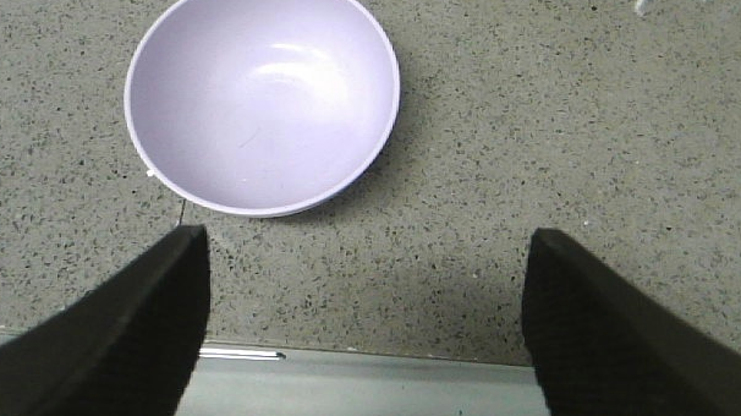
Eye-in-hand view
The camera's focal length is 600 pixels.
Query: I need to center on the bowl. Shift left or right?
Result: Left
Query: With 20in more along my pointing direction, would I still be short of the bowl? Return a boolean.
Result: False
